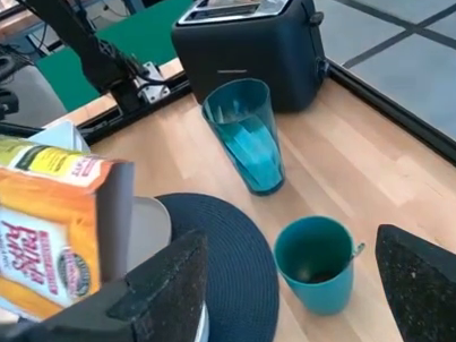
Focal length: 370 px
In the wrist camera image, what side-to-side and up-down translation aligns the tool tip with the teal cup? Answer in a sentence.
Answer:
Correction is 6.3 centimetres to the right and 17.9 centimetres down.
What's the approach distance from the fingertips to the teal cup? Tell me briefly.
Answer:
Roughly 26.9 centimetres ahead of the tips.
